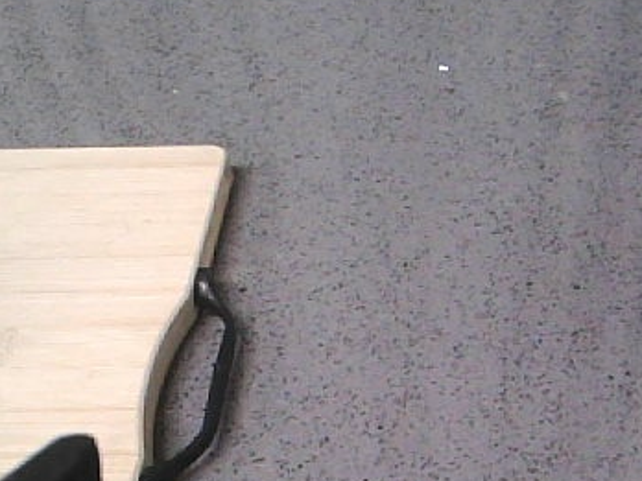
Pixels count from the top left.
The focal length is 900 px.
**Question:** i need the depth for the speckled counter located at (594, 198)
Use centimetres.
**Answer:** 42.2

